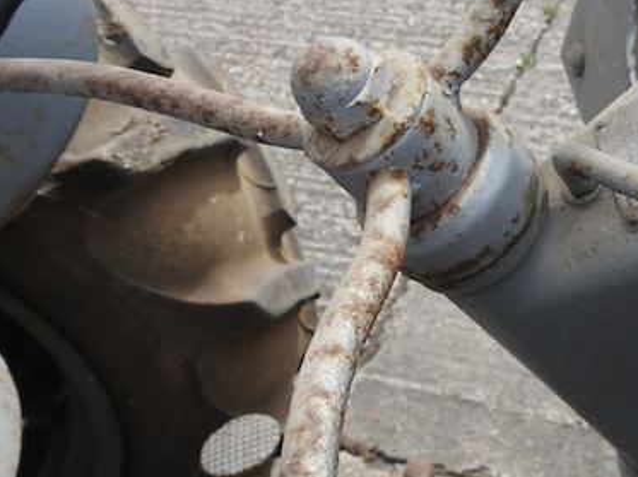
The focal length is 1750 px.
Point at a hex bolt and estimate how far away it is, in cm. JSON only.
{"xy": [341, 86], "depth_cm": 52.8}
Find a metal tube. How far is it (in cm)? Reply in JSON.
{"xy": [320, 462], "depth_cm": 45.3}
